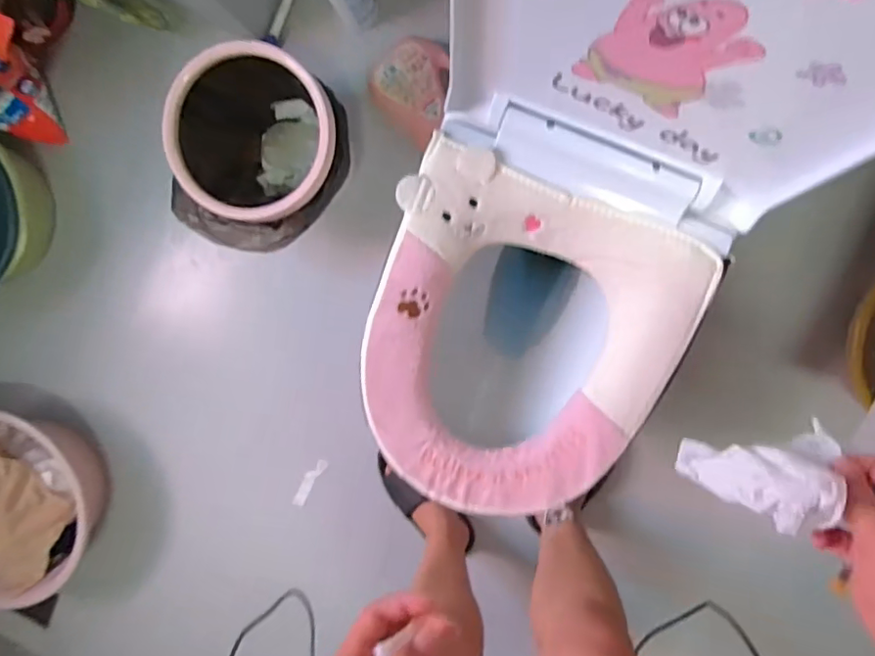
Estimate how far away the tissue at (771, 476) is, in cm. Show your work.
Edges: (681, 475), (839, 475)
Physical span ≈ 12.1 cm
Span in the image = 839 - 681 = 158 px
Focal length ≈ 560 px
Distance = focal length · physical span / span in the image = 560 · 12.1 / 158 = 42.9 cm
